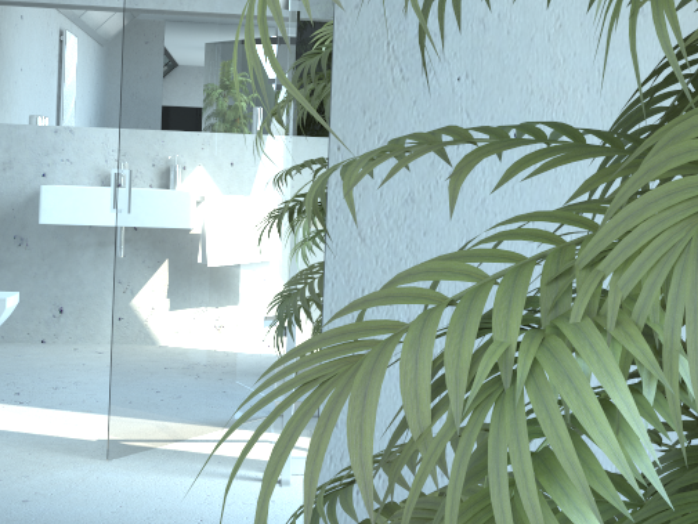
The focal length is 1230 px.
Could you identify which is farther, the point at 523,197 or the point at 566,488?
the point at 523,197

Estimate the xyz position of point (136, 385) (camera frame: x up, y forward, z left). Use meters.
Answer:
(-0.18, 1.89, 0.32)

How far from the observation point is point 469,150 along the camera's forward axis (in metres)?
1.88

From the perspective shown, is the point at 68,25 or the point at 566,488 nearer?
the point at 566,488

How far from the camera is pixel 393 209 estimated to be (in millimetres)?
1883

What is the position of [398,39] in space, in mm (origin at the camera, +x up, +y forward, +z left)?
(341, 1864, -76)

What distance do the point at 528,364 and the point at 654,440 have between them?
365mm

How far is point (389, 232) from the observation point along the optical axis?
1.89 meters

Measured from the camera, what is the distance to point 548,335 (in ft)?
2.16

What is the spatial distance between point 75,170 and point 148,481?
481 millimetres

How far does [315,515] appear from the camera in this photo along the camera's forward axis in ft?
3.60

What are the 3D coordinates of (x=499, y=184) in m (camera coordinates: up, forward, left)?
(0.05, 0.80, -0.10)

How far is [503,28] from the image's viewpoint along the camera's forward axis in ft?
6.15

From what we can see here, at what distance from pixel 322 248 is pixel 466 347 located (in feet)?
4.11

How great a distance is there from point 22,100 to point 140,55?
7.2 inches

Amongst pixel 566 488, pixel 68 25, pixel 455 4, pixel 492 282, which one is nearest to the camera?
pixel 566 488

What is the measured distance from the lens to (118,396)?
1.89 m

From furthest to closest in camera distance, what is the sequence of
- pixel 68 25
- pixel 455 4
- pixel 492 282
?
pixel 68 25
pixel 455 4
pixel 492 282

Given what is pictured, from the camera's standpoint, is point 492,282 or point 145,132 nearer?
point 492,282

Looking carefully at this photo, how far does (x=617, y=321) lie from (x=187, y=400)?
132 centimetres

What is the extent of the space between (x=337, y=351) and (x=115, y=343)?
48.8 inches

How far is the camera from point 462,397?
2.07 feet

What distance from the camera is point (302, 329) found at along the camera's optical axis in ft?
6.24
